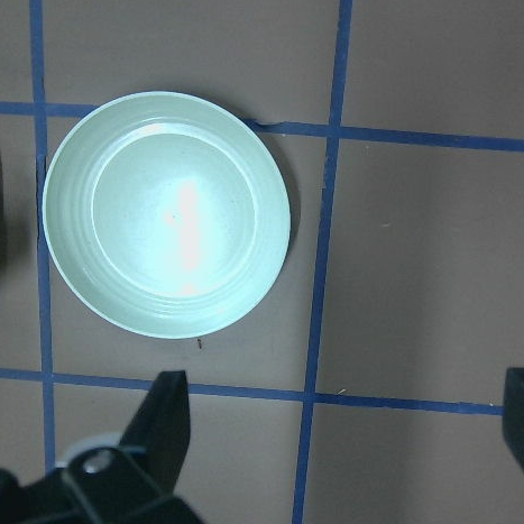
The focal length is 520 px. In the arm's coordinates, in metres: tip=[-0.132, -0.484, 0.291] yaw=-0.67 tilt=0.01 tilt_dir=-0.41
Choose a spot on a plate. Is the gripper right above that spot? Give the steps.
Plate: at (167, 220)
Spot straight below the gripper: (325, 229)
Gap right in the picture ~ -0.131 m
Gap up in the picture ~ 0.011 m
Picture right, in the arm's axes = (cos(yaw), sin(yaw)) = (cos(-0.67), sin(-0.67)) = (0.784, -0.621)
Picture up, in the arm's axes = (-sin(yaw), cos(yaw)) = (0.621, 0.784)
Move = gap right * picture right + gap up * picture up = -0.131 * (0.784, -0.621) + 0.011 * (0.621, 0.784) = (-0.096, 0.090) m
New position = tip + move = (-0.132, -0.484) + (-0.096, 0.090) = (-0.228, -0.394) m
Length of the move = sqrt((-0.096)**2 + 0.090**2) = 0.132 m
Lined up (within 0.02 m)? 0.132 >= 0.02, so no
